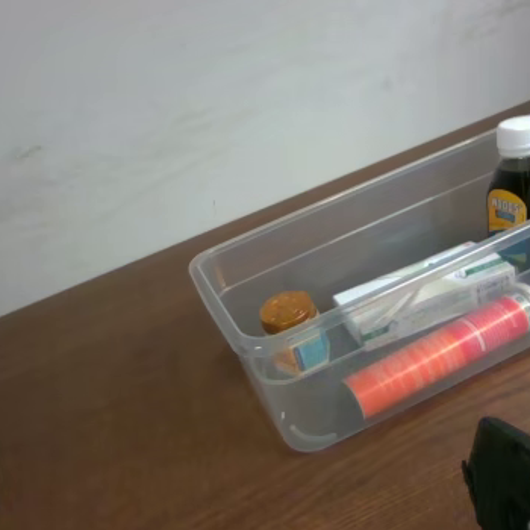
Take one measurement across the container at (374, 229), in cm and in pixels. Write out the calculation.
True size: about 15.8 cm
Edge pixels: (431, 156), (522, 350)
Apparent size = sqrt((522 - 431)^2 + (350 - 156)^2) = 214 px
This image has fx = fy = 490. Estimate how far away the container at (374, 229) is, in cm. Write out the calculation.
Depth = focal length * true size / apparent size = 490 * 15.8 / 214 = 36.2 cm
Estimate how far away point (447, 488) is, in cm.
26.0
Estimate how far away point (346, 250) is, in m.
0.39
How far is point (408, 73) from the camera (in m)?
0.64
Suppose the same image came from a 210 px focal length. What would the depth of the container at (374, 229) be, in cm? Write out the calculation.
Depth = focal length * true size / apparent size = 210 * 15.8 / 214 = 15.5 cm
